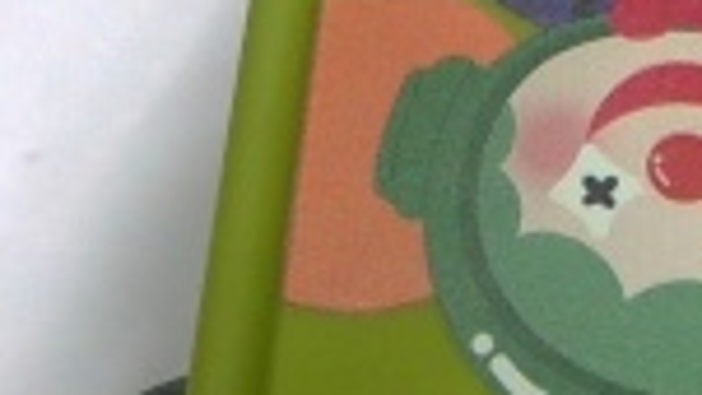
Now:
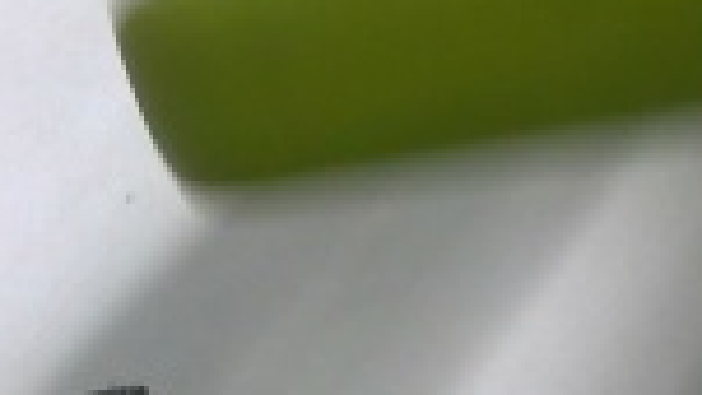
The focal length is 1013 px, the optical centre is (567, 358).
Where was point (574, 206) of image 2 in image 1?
hidden
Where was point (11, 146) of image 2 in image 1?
out of view
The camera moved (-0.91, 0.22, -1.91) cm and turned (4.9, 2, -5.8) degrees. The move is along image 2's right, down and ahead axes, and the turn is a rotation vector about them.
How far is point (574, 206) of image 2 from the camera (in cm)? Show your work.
Same point in image 1: hidden, so can't triangulate
Depth by eye: about 19.6 cm
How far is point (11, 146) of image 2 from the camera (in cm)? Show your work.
Same point in image 1: out of view, so can't triangulate
Depth by eye: about 19.0 cm
